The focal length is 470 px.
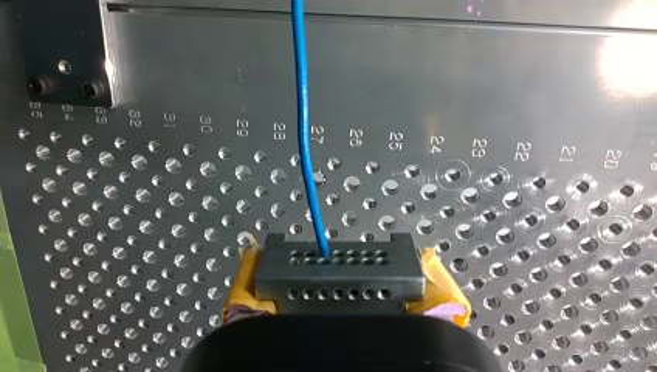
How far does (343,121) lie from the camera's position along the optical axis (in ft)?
0.763

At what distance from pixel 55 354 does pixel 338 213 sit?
0.235 meters

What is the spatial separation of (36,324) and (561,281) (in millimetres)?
334

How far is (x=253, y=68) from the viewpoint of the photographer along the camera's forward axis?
9.09 inches

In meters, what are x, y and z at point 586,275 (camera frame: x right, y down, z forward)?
(0.131, 0.039, 0.240)

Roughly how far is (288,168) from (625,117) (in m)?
0.160

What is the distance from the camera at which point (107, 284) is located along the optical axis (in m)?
0.297

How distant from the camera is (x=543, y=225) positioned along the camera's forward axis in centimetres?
23.5

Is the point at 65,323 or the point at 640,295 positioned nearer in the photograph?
the point at 640,295

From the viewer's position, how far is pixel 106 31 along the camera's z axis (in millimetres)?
234

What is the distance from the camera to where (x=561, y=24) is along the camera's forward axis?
201mm

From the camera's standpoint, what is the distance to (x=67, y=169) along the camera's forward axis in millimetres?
271

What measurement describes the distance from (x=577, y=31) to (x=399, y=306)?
15.8 centimetres

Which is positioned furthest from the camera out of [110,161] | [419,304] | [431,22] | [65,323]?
[65,323]

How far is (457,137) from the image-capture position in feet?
0.741

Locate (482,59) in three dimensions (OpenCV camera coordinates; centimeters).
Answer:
(6.9, -6.3, 21.1)

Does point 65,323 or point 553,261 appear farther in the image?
point 65,323

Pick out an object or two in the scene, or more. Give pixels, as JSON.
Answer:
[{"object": "blue cable", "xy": [304, 117]}]
